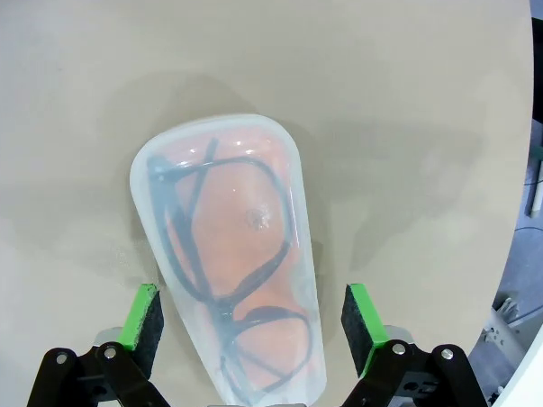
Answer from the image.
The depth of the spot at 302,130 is 13.2 cm.
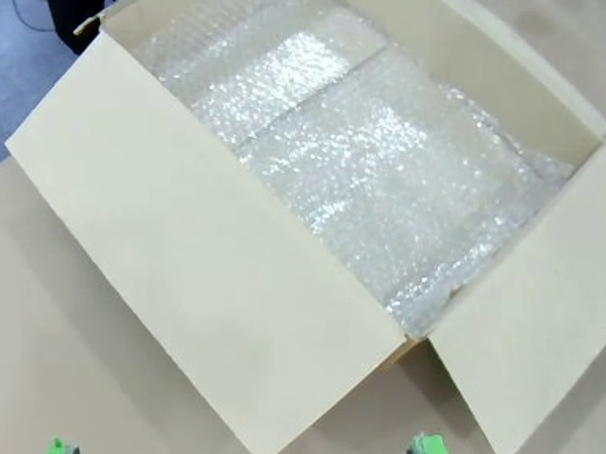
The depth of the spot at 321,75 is 55.5 cm.
